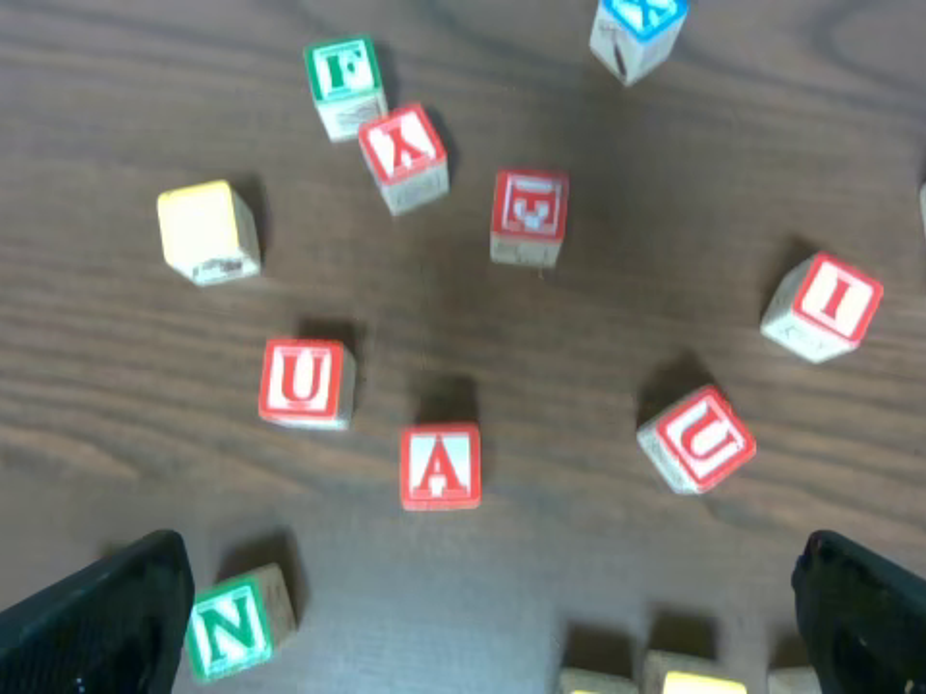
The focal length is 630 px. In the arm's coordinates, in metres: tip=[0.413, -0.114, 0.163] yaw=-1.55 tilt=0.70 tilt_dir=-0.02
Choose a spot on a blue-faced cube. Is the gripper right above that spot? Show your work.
Blue-faced cube: pixel (629, 39)
Spot straight below the gripper: (468, 527)
Offset right in the image ≈ 0.068 m
Offset up in the image ≈ 0.215 m
Image right, in the arm's axes = (cos(yaw), sin(yaw)) = (cos(-1.55), sin(-1.55)) = (0.021, -1.000)
Image up, in the arm's axes = (-sin(yaw), cos(yaw)) = (1.000, 0.021)
Move = offset right × image right + offset up × image up = 0.068 × (0.021, -1.000) + 0.215 × (1.000, 0.021) = (0.216, -0.063) m
Target = tip + move = (0.413, -0.114) + (0.216, -0.063) = (0.629, -0.177) m
Length of the move = √(0.216² + (-0.063)²) = 0.225 m
Lined up (within 0.02 m)? 0.225 ≥ 0.02, so no
